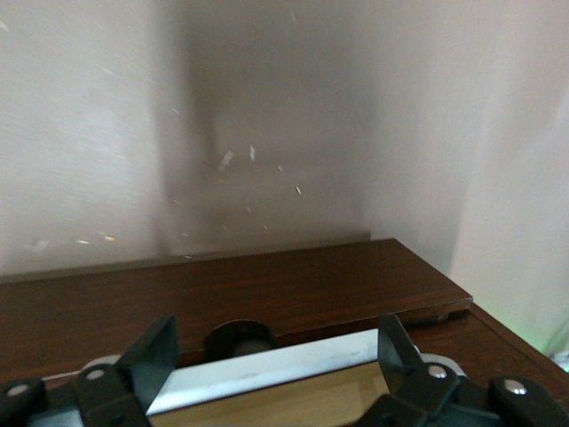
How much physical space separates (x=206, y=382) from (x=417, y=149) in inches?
10.20

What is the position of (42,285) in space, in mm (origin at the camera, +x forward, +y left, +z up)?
(240, 173, -48)

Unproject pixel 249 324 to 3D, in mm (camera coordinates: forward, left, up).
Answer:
(198, 22, -61)

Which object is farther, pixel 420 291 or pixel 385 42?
pixel 385 42

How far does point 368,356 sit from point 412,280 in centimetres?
10.9

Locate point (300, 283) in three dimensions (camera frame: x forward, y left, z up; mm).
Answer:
(248, -9, -47)

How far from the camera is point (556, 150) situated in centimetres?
35.6

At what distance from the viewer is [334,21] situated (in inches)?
9.85

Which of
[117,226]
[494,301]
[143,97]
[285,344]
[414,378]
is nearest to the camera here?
[414,378]

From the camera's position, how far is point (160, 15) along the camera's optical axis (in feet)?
0.71

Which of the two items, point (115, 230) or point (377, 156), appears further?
point (377, 156)

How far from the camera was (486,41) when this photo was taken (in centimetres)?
28.9

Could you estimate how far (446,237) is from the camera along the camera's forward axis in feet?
1.17

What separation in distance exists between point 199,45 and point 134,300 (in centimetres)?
17.5

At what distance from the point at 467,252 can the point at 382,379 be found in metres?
0.26

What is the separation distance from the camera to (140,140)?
0.24 metres

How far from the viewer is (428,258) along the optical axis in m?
0.36

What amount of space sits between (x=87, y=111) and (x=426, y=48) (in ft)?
0.85

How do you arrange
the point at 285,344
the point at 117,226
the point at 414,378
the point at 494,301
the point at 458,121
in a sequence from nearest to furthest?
the point at 414,378, the point at 285,344, the point at 117,226, the point at 458,121, the point at 494,301

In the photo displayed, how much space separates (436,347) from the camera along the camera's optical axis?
199mm

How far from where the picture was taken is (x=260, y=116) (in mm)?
259

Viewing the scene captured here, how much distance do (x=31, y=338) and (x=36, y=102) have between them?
14.3cm

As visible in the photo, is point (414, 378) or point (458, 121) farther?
point (458, 121)
